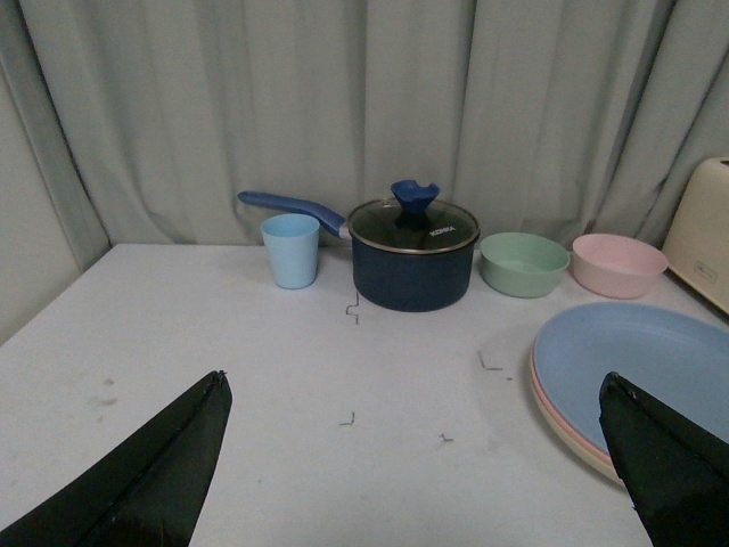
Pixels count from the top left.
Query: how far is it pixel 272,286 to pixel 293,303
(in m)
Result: Approximately 0.052 meters.
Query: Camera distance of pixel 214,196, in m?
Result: I'd say 0.658 meters.
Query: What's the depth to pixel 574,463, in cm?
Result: The camera is 38.2 centimeters from pixel 574,463.
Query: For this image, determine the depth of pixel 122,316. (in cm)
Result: About 56.7 centimeters.
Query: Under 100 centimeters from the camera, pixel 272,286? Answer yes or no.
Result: yes
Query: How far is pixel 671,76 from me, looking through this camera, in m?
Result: Approximately 0.542 meters.
